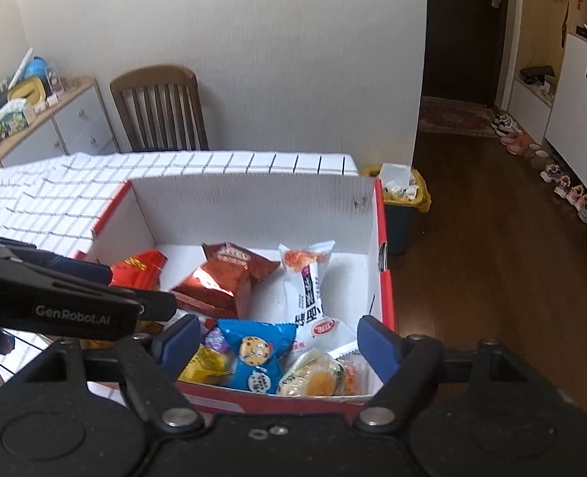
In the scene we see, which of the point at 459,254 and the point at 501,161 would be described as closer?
the point at 459,254

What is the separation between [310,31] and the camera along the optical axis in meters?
0.939

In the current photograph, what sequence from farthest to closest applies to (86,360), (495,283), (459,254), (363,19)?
(459,254) > (495,283) > (363,19) > (86,360)

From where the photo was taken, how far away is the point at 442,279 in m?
1.222

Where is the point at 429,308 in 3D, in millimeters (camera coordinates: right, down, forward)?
(496, 253, 1130)

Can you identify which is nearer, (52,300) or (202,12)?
(52,300)

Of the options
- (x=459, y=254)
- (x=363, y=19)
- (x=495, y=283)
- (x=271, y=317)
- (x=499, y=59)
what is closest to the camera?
(x=271, y=317)

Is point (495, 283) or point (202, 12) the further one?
point (495, 283)

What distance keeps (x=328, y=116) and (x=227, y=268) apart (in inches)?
38.87

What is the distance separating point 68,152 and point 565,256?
2.202 metres

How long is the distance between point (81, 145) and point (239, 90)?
64.0cm

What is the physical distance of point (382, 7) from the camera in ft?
2.781

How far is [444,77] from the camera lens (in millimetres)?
2258

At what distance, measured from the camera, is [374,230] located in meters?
0.300

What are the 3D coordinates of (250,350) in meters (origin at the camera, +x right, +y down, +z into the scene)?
(-0.033, 0.088, 0.251)

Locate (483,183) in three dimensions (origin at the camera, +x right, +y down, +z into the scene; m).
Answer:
(1.073, -0.311, 1.650)

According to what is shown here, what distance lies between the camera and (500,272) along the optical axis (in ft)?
3.991

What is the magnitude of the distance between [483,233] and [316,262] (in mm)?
1381

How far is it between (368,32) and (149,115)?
2.857ft

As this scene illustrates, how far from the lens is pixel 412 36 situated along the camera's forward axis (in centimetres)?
89.9

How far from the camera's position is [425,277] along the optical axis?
123.6 centimetres

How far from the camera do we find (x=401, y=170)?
1156 mm

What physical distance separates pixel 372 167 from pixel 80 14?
1.328 meters
